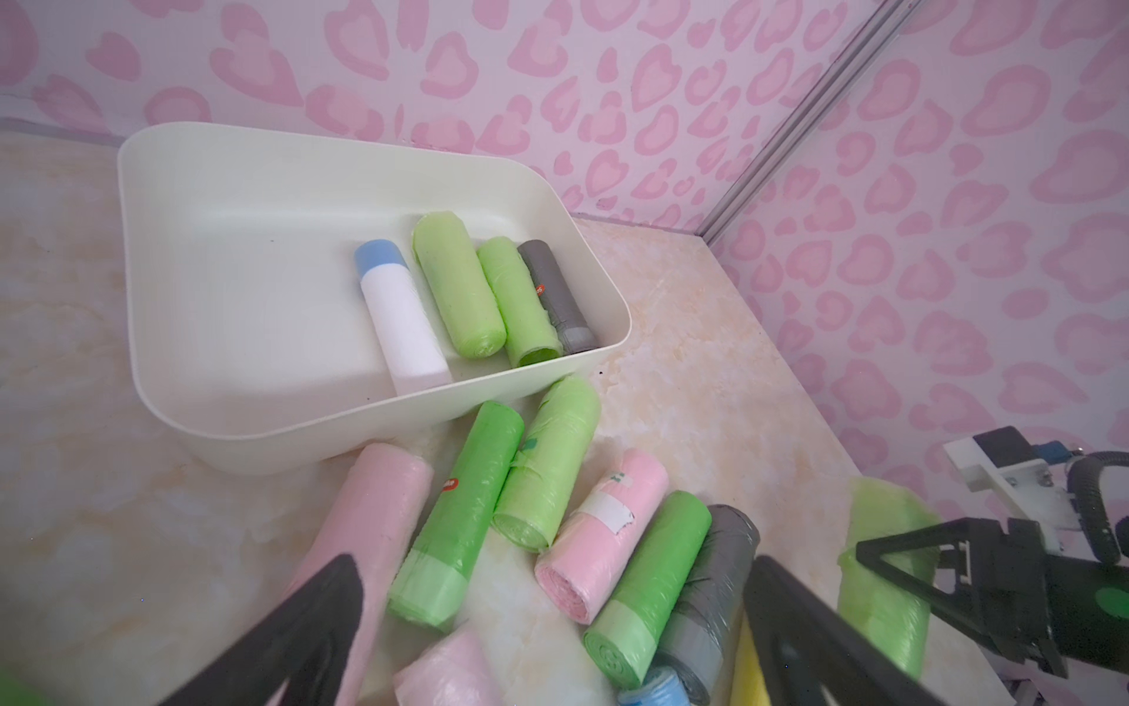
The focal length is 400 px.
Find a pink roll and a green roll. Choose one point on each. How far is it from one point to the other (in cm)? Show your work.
Pink roll: at (372, 513), depth ≈ 23.8 cm
Green roll: at (465, 525), depth ≈ 26.0 cm
Gap across the image ≈ 5.3 cm
Depth gap = 26.0 − 23.8 = 2.2 cm
Straight-line distance = √(gap across the image² + depth gap²) = √(5.3² + 2.2²) = 5.7 cm
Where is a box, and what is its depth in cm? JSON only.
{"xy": [244, 207], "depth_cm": 35.0}
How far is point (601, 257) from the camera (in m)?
0.573
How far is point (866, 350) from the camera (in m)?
0.602
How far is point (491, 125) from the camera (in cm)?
48.7
